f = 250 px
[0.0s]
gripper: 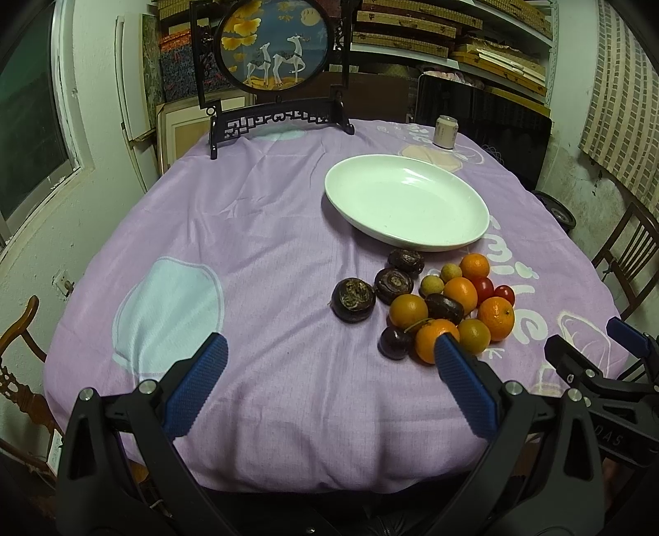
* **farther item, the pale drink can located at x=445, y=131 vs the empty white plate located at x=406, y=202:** the pale drink can
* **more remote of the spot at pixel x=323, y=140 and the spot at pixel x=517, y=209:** the spot at pixel x=323, y=140
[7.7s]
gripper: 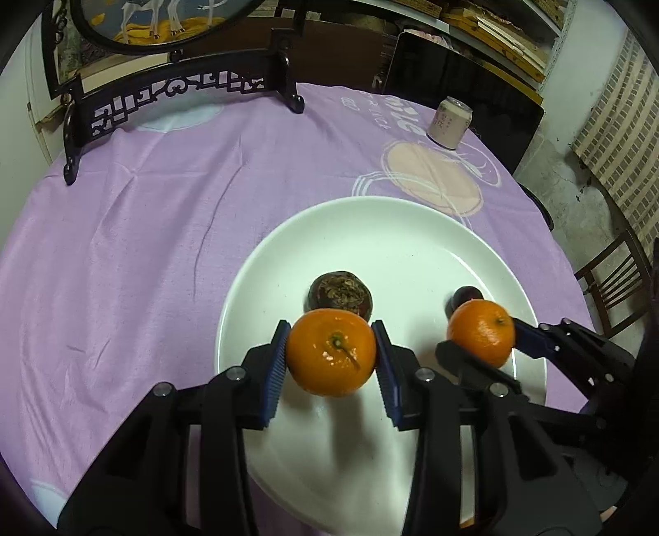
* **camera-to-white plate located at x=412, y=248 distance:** 22 cm
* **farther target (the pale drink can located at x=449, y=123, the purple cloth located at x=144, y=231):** the pale drink can
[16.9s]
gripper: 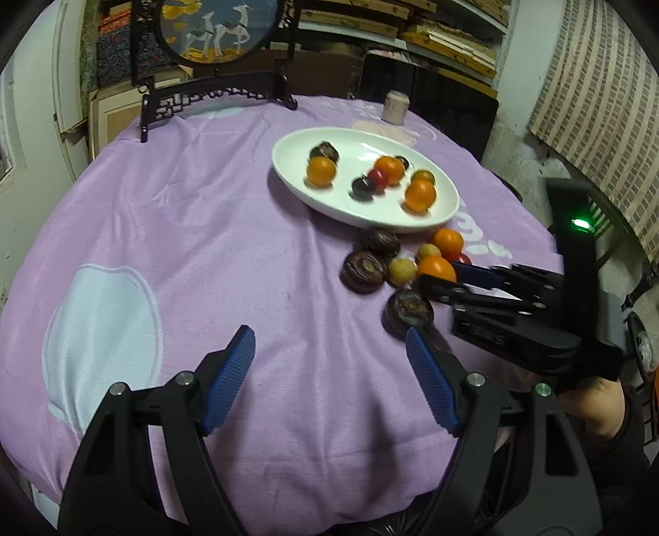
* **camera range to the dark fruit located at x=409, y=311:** 18 cm
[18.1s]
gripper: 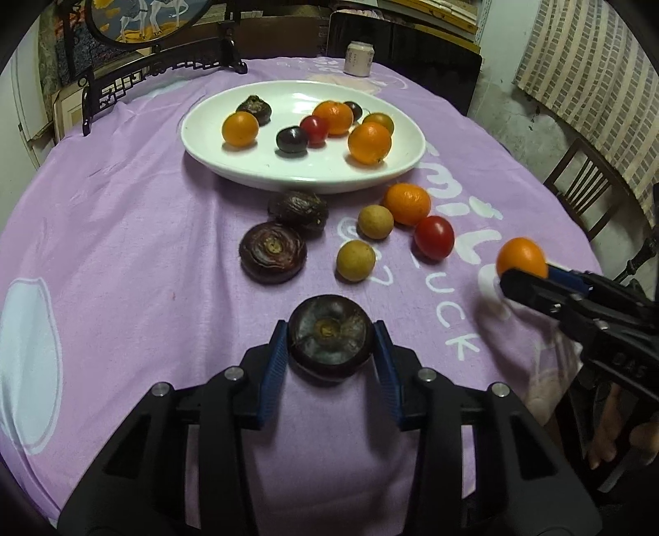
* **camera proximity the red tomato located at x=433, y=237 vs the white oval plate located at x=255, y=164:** the red tomato
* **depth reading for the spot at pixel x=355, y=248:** 15 cm
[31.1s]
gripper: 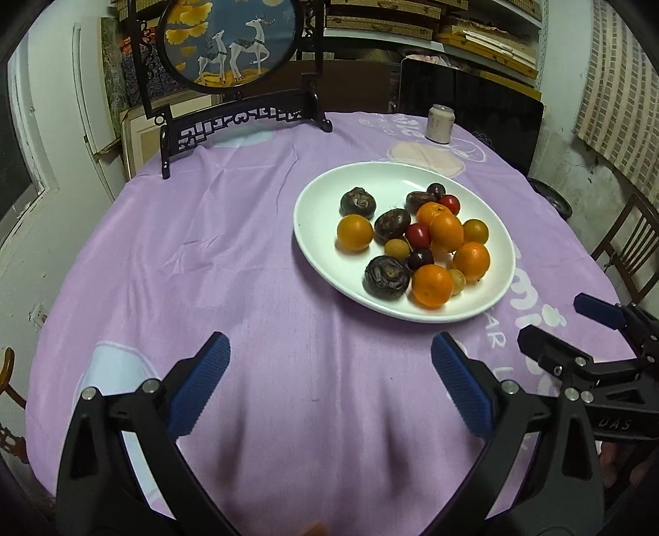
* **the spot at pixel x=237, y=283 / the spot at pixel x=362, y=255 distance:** 13 cm
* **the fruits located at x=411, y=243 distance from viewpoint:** 25 cm
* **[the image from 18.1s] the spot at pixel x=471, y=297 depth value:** 17 cm
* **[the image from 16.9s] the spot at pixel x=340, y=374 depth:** 16 cm
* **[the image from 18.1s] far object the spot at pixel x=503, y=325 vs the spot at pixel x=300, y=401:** the spot at pixel x=503, y=325
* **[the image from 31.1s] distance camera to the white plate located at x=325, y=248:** 26 cm
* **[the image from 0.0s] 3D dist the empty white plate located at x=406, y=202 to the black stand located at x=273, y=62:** 49 cm
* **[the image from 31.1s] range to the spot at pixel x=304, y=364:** 19 cm
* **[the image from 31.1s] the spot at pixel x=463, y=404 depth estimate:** 7 cm
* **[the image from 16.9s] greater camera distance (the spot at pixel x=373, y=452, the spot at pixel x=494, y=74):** the spot at pixel x=494, y=74
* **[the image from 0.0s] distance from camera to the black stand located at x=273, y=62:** 47 cm
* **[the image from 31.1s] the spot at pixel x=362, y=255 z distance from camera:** 26 cm
